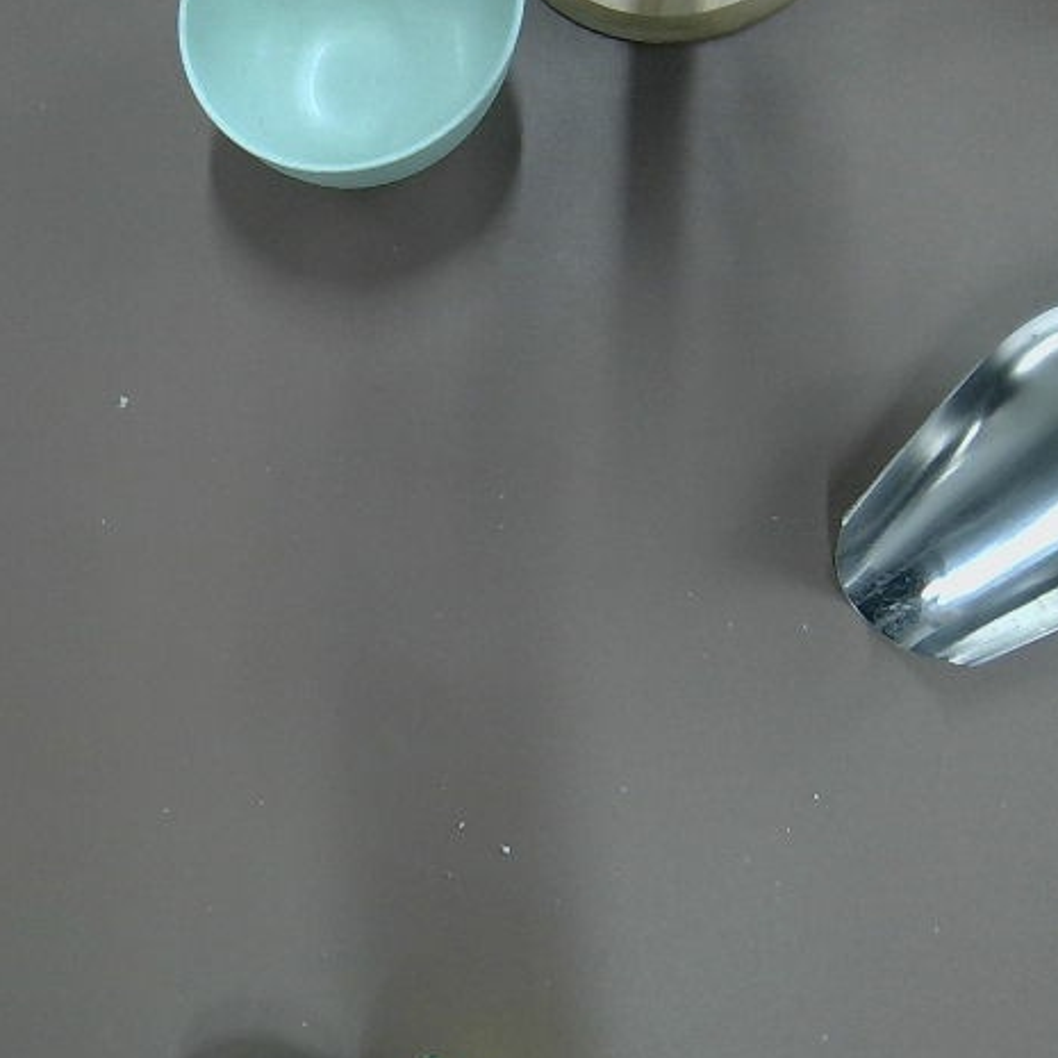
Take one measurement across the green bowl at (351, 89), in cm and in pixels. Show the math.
Actual size ≈ 11.8 cm
Opposite edges: (194, 88), (497, 88)
Apparent size = 497 - 194 = 303 px
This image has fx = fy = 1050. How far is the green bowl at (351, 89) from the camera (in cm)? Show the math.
Distance from the camera = focal length × actual size / apparent size = 1050 × 11.8 / 303 = 40.9 cm
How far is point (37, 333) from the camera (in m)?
0.47
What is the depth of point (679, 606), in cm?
41.0
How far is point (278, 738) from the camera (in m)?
0.43
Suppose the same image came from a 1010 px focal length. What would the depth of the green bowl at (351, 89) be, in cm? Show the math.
Distance from the camera = focal length × actual size / apparent size = 1010 × 11.8 / 303 = 39.3 cm
